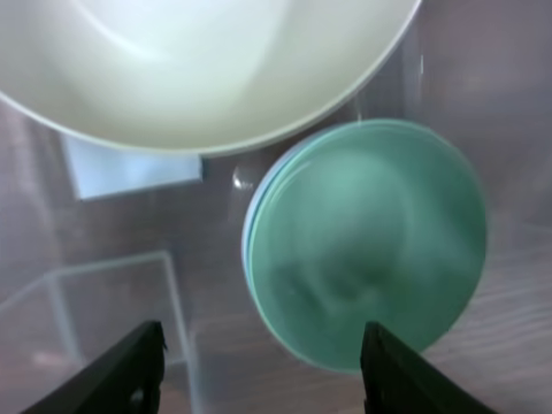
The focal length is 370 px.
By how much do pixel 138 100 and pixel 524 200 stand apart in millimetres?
257

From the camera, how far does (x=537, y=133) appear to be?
25.2cm

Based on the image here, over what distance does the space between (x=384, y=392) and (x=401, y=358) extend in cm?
1.3

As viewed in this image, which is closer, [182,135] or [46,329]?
[182,135]

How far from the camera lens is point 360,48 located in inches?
6.10

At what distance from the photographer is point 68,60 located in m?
0.17

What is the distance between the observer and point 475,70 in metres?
0.23

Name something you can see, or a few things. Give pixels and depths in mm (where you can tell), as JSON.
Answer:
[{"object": "mint-green bowl", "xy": [368, 240]}, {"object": "white label", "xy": [132, 173], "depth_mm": 212}, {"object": "large cream bowl", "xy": [161, 69], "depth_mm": 184}]

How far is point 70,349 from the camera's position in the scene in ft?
0.75

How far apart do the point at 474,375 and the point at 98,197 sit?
296 mm

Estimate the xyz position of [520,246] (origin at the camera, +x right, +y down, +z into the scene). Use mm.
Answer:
(174, 28, 269)

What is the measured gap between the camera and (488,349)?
283 mm

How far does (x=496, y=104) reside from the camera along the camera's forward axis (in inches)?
9.55

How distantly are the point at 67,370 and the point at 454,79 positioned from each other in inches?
11.97

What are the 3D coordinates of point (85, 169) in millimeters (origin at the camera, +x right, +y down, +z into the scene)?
(-108, -21, 207)

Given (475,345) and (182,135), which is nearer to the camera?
(182,135)

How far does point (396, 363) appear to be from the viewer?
7.2 cm

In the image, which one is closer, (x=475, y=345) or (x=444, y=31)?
(x=444, y=31)
